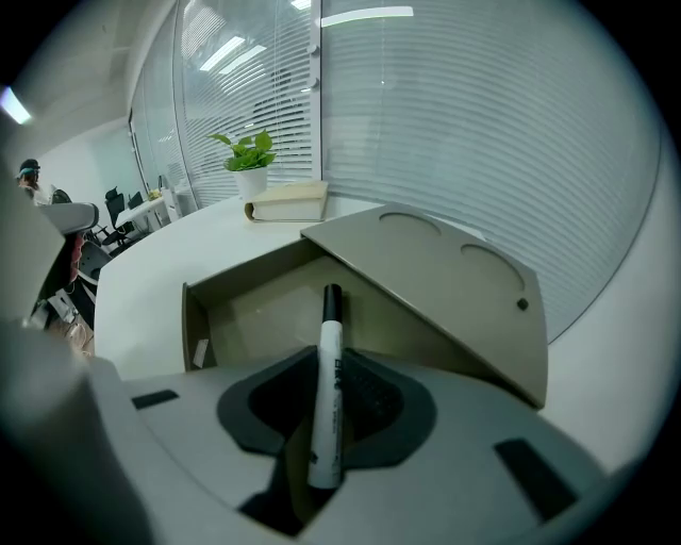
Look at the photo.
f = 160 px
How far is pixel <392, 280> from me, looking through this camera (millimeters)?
About 115mm
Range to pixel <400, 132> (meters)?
About 0.296m
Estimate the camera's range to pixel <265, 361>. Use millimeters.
About 84mm
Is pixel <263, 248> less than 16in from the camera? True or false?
True
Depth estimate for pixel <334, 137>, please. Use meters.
About 0.367m
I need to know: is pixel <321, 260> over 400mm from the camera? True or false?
False
